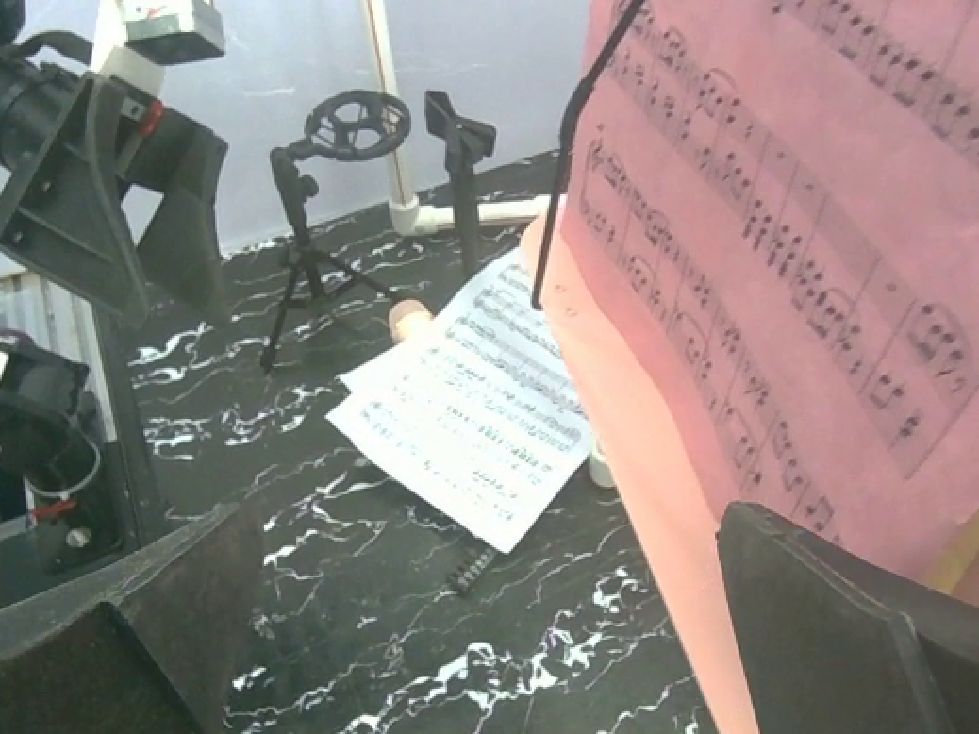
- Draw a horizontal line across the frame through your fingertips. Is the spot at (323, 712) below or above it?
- below
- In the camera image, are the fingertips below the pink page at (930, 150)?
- yes
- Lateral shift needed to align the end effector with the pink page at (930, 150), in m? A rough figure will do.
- 0.08 meters to the right
